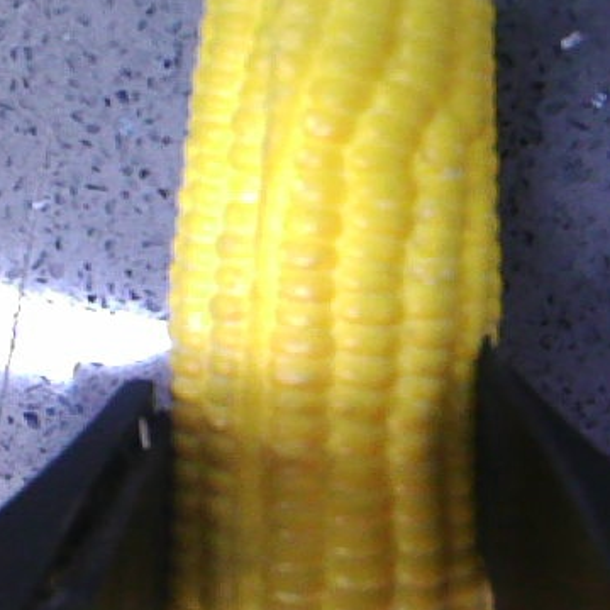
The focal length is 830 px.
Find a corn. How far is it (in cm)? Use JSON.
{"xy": [336, 280], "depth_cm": 9.9}
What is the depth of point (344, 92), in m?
0.101
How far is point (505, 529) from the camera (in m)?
0.076
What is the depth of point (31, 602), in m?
0.066
